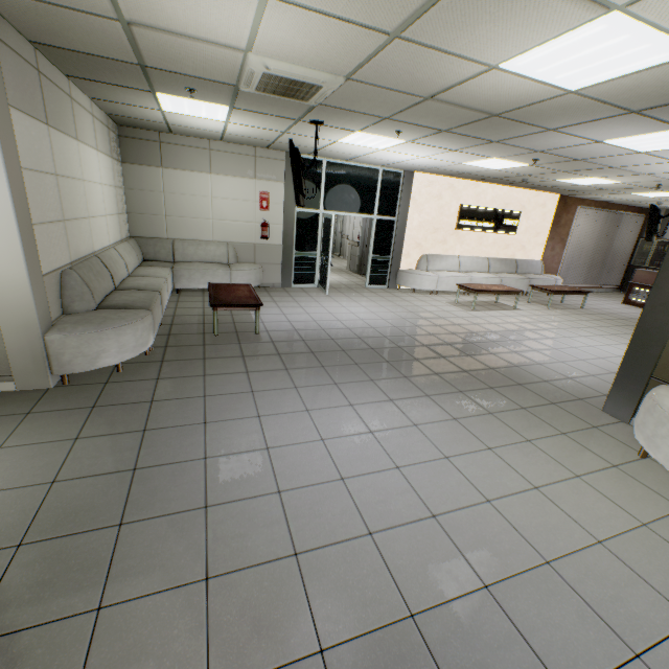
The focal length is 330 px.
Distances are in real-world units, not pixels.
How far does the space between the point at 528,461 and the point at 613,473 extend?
0.73m

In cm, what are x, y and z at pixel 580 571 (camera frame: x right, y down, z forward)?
(153, 147, 207)

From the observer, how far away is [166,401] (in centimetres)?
343

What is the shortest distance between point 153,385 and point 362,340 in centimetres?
320

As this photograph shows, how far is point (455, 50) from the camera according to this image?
2.73 m

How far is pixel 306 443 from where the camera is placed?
3.00m

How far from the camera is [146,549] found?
1966 millimetres

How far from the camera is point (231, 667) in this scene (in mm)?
1494

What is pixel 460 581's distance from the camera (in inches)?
76.6

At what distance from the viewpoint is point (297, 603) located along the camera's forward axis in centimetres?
176

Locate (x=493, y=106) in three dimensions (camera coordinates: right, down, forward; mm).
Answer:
(1840, -2637, 3861)

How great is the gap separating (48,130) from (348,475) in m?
4.81

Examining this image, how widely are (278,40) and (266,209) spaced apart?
568 centimetres

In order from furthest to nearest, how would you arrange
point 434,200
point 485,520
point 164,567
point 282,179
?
point 434,200, point 282,179, point 485,520, point 164,567

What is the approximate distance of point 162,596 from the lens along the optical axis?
1.74 m

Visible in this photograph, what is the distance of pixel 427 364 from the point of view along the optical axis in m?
4.95

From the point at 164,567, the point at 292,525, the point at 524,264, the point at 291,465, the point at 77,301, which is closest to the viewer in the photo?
the point at 164,567

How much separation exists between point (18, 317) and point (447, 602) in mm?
4197

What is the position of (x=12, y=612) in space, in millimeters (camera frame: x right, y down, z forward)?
(-1560, 1343, 1618)

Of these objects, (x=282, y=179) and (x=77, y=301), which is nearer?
(x=77, y=301)

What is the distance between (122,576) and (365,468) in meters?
1.70

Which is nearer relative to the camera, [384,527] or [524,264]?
[384,527]

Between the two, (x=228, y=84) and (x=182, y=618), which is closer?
(x=182, y=618)
